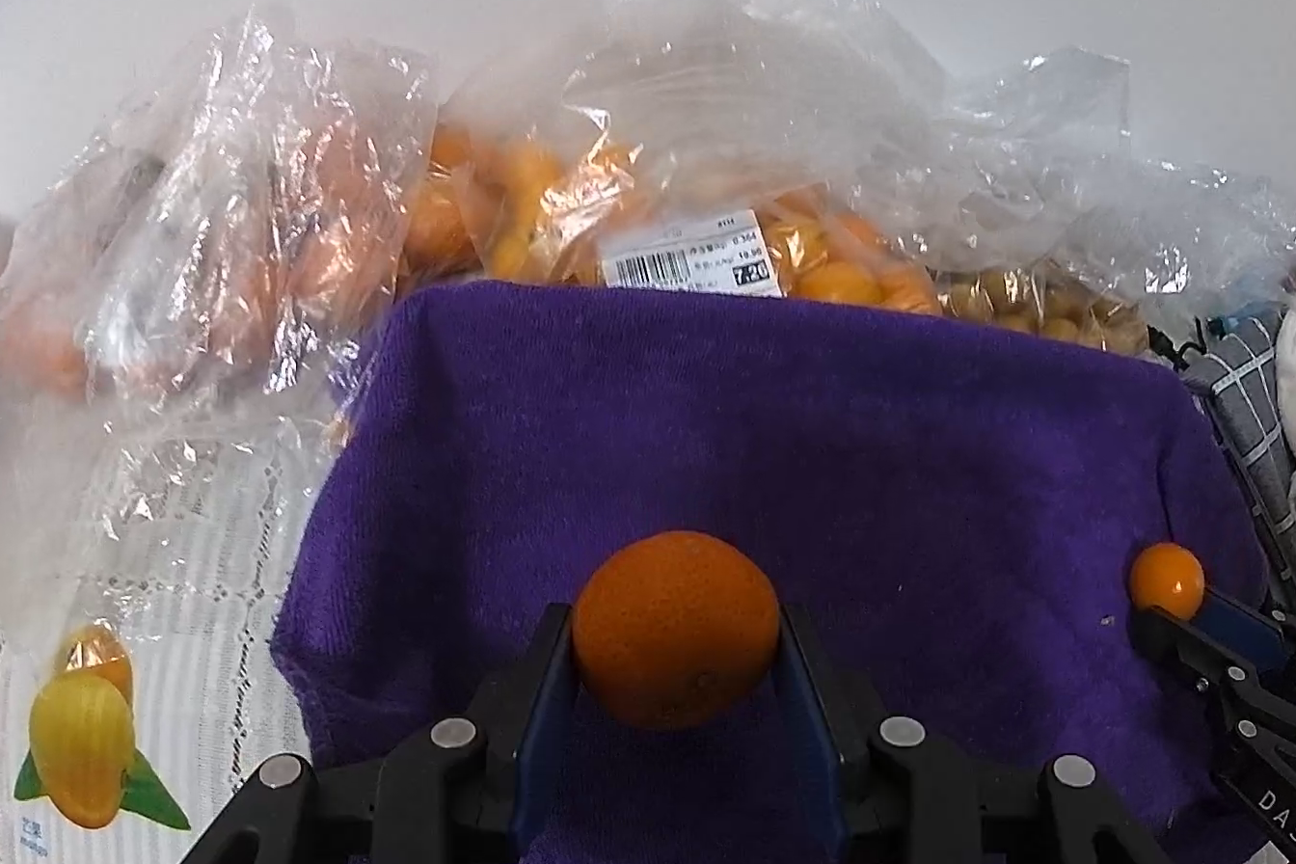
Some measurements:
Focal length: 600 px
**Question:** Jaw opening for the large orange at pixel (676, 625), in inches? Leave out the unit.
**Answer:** 1.6

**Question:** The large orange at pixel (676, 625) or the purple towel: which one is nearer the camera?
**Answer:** large orange

